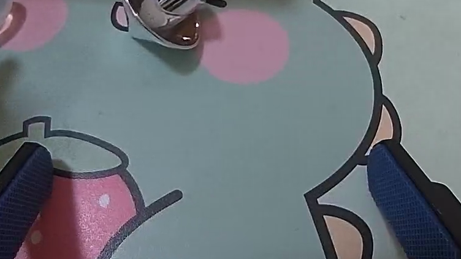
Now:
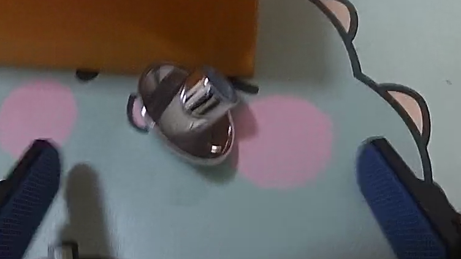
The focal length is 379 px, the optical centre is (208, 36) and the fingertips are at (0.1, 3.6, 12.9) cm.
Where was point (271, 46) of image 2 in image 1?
out of view
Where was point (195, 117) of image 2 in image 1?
[167, 12]
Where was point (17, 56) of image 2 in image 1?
out of view
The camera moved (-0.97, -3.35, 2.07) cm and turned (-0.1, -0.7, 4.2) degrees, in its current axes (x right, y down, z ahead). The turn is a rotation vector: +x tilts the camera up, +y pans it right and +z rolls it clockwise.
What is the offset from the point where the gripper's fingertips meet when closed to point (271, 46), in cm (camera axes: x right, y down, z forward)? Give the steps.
In image 1: out of view, so can't triangulate
Estimated depth ≈ 14.7 cm
Right of the camera = (x - centre x) × depth / focal length = (271 - 208) × 14.7 / 379 = 2.4 cm
Down from the camera = (y - centre y) × depth / focal length = (46 - 36) × 14.7 / 379 = 0.4 cm
Offset = (right, down, depth) - fingertips = (2.4, 0.4, 14.7) - (0.1, 3.6, 12.9) = (2.3, -3.2, 1.8) cm
Is that point where the fingertips would close? no
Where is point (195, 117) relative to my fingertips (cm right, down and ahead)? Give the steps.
In image 1: (167, 12)
Lens distortion: small
With the camera's turn undone = (167, 12) rotated by (0.1, 0.7, -4.2) degrees = (170, 14)
Disparity in y = 14 - 117 = -103 px
Pixels from centre = 14 - 36 = -22 px
Depth = (focal length × move down - pixels from centre × move ahead) / disparity = (379 × (-3.35) - (-22) × 2.07) / (-103) = (-1269.65 - (-45.54)) / (-103) = -1224.11 / (-103) = 11.9 cm
Right of the camera = (x - centre x) × depth / focal length = (195 - 208) × 11.9 / 379 = -0.4 cm
Down from the camera = (y - centre y) × depth / focal length = (117 - 36) × 11.9 / 379 = 2.5 cm
Offset = (right, down, depth) - fingertips = (-0.4, 2.5, 11.9) - (0.1, 3.6, 12.9) = (-0.5, -1.1, -1.0) cm
Is that point where the fingertips would close? maybe
